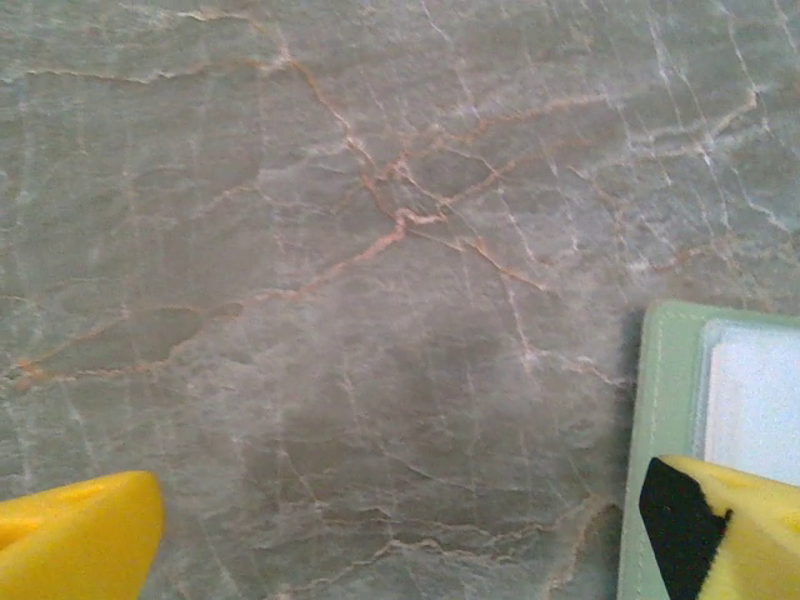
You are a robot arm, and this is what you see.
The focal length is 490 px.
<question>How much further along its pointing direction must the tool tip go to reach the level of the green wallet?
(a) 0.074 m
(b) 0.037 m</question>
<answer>b</answer>
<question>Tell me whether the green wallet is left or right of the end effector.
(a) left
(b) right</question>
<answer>b</answer>
